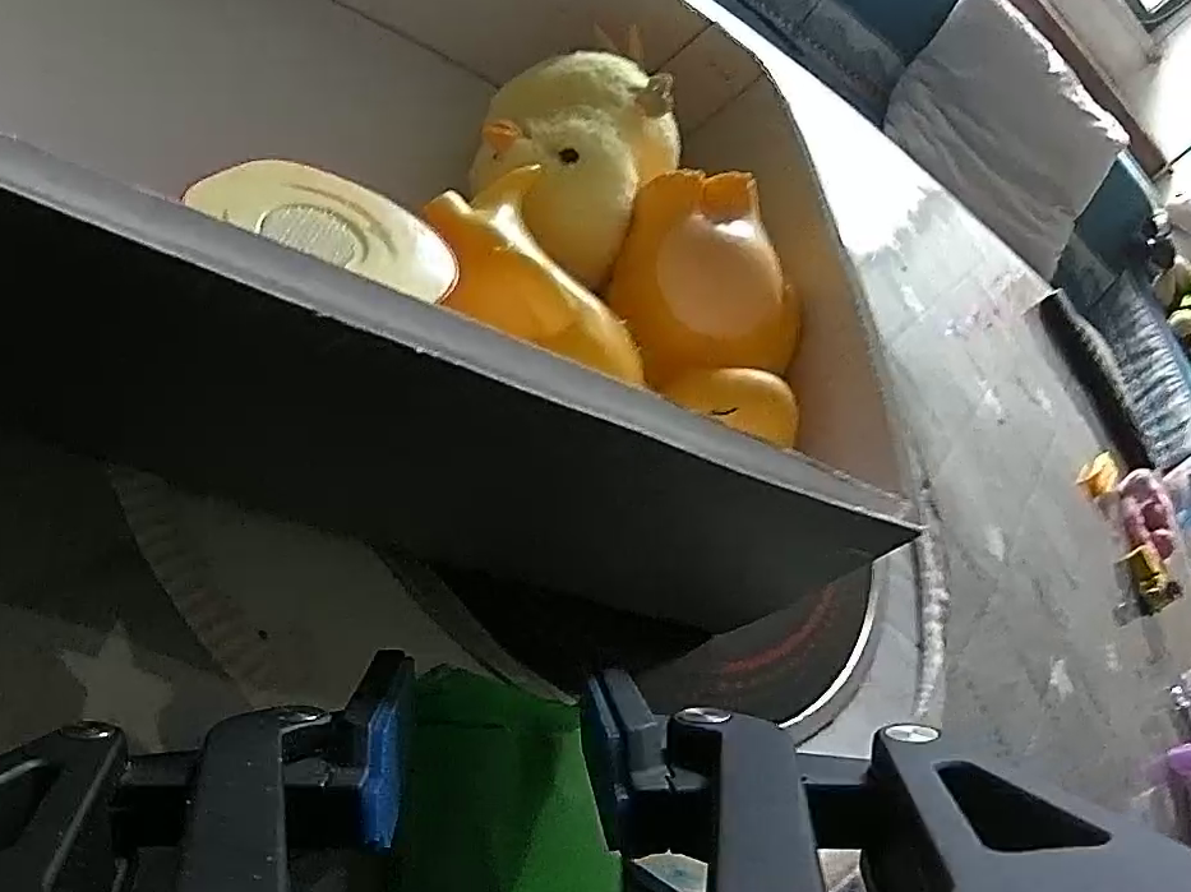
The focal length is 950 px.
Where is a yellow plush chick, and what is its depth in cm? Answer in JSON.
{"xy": [580, 202], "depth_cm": 23.7}
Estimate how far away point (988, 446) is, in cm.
43.6
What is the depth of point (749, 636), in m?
0.262
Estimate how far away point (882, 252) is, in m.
0.474
